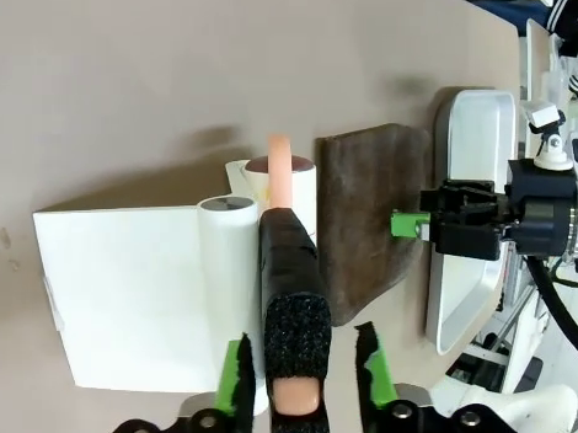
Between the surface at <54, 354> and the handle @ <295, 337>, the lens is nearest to the handle @ <295, 337>.
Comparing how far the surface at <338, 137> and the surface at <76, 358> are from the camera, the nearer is the surface at <76, 358>.
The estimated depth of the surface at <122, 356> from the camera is 0.213 meters.
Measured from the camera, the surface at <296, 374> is 0.128 meters away.
